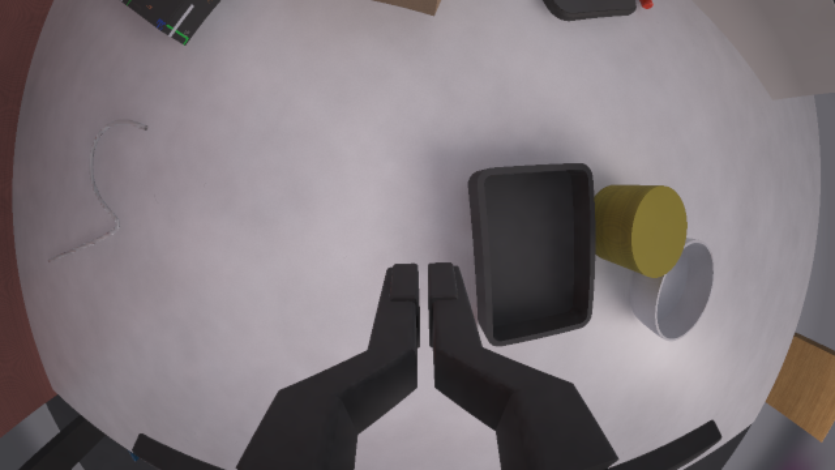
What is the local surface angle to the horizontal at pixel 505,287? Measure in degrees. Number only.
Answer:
0
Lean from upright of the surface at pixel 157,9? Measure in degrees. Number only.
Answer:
90
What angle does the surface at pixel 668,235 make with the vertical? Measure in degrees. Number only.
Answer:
90
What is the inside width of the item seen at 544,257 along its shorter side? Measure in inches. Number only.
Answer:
2.0
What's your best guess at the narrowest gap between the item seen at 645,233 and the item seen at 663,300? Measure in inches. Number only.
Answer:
0.3
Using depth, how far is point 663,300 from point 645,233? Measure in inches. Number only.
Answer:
3.5
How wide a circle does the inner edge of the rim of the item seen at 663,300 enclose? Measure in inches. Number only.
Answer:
2.3
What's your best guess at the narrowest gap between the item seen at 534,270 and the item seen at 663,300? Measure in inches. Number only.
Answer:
1.6
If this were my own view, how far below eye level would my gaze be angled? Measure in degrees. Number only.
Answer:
81
